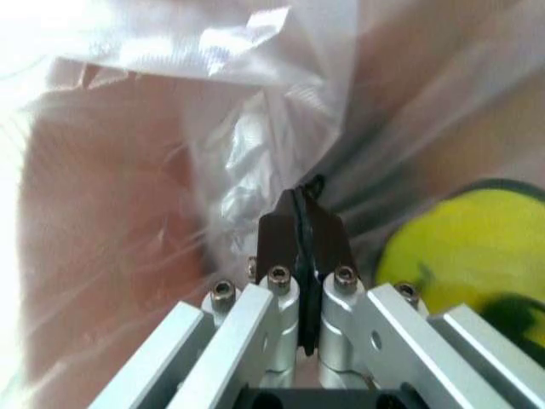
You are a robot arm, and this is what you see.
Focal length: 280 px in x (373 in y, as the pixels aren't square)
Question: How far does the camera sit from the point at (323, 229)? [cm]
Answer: 11.2

